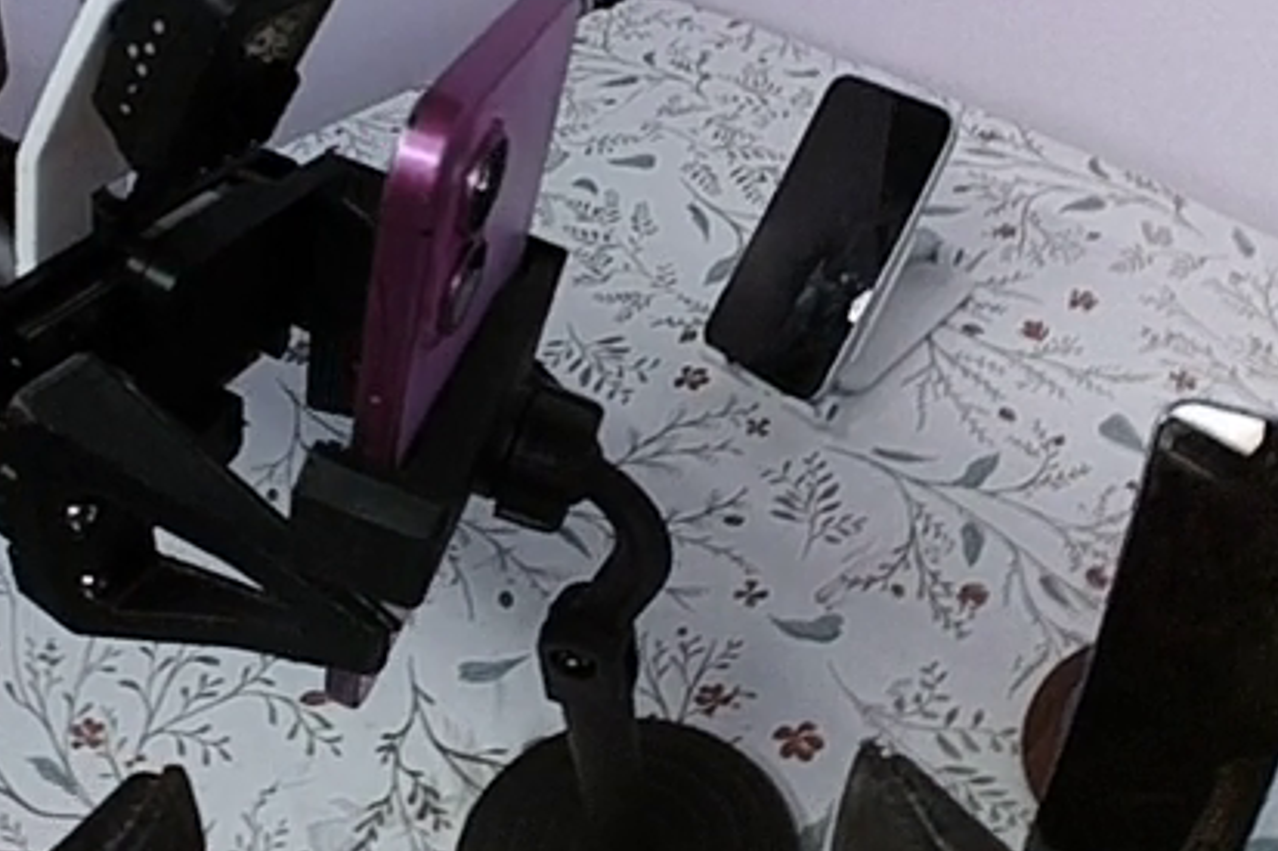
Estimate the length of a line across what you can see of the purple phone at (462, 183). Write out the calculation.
Real size: about 7.3 cm
Opposite edges: (397, 463), (502, 14)
Apparent size = sqrt((502 - 397)^2 + (463 - 14)^2) = 461 px
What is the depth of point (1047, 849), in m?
0.267
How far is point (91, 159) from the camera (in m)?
0.204
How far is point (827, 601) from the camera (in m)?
0.378
